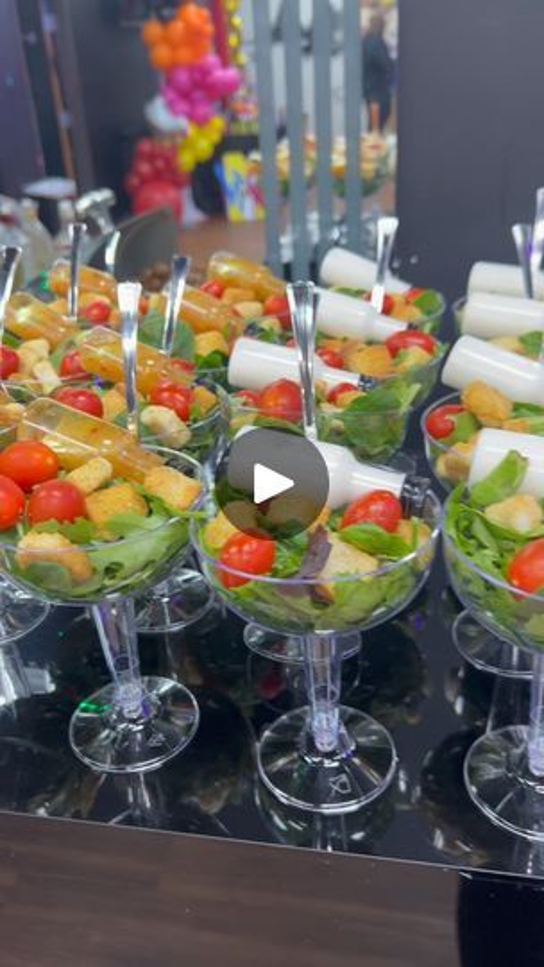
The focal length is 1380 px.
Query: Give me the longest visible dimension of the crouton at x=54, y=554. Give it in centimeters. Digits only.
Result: 3.1
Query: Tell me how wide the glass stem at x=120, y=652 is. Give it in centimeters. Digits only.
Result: 1.5
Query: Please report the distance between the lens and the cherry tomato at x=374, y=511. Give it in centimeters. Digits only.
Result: 56.8
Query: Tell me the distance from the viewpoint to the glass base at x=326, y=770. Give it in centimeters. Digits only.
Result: 61.8
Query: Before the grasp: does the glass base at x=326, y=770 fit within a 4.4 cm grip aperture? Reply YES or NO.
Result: NO
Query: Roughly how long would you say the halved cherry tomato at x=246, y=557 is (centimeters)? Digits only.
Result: 2.5
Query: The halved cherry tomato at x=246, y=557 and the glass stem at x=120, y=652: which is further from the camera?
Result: glass stem
